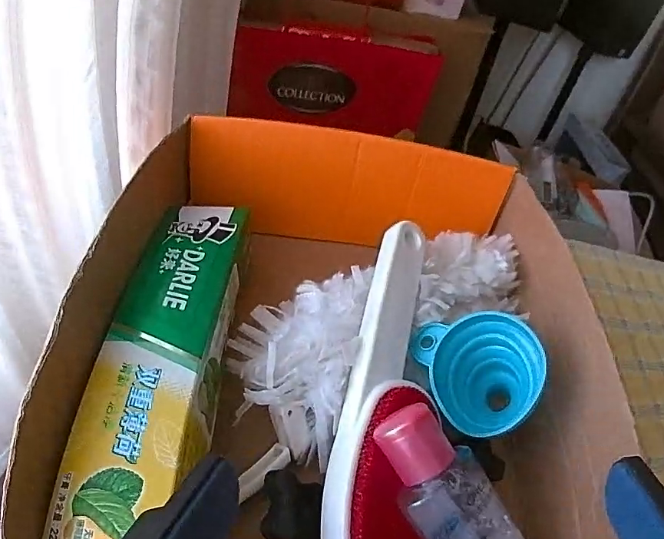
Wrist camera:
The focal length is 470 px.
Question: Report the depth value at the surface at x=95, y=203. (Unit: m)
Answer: Estimated at 0.346 m.

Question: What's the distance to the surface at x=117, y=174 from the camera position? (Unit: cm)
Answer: Its depth is about 33.8 cm.

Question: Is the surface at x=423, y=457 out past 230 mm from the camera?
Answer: No.

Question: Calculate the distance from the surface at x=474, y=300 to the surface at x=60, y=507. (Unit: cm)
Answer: 24.7 cm or so.

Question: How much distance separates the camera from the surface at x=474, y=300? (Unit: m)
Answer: Somewhere near 0.276 m.

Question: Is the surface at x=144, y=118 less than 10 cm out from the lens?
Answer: No.

